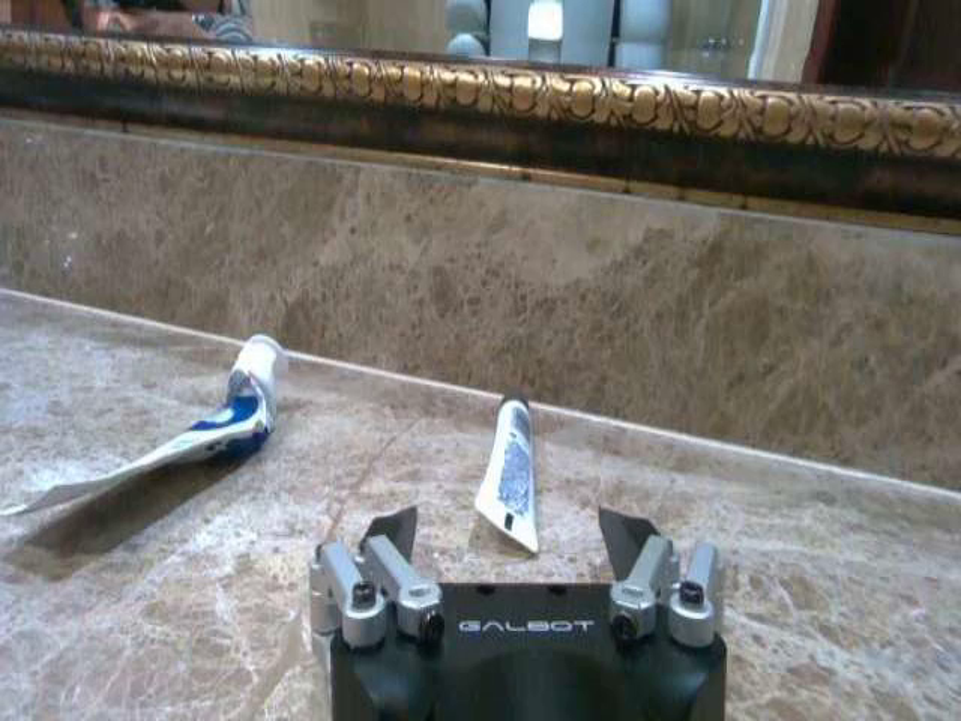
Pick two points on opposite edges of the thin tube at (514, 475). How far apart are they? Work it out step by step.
True size ≈ 2.8 cm
Opposite edges: (484, 477), (534, 475)
Size in the image = √((534 - 484)² + (477 - 475)²) = 50 px
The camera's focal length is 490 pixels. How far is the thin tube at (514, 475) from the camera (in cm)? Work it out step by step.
Distance = focal length × true size / size in the image = 490 × 2.8 / 50 = 27.4 cm
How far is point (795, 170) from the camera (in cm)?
30.5
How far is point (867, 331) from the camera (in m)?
0.314
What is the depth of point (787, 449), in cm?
34.0
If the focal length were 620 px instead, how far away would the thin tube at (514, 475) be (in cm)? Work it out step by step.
Distance = focal length × true size / size in the image = 620 × 2.8 / 50 = 34.7 cm
